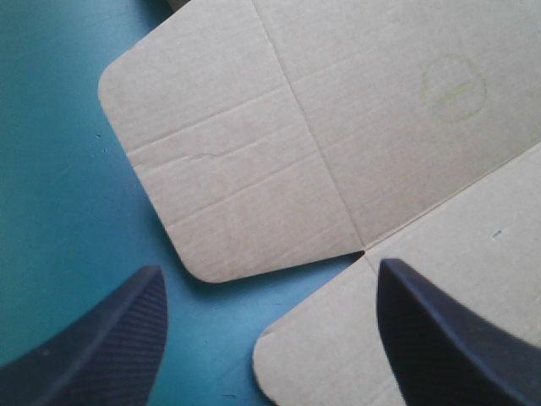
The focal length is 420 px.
Query: What's the camera-distance offset of pixel (478, 75) beyond pixel (254, 271)? No need to be exact.
Result: 5 cm.
Query: Pixel (402, 77) and pixel (489, 349): which of them is farther from the lens?
Result: Pixel (402, 77).
Query: Pixel (402, 77) from pixel (489, 349), distance? No need to be exact.
Result: 22 cm.
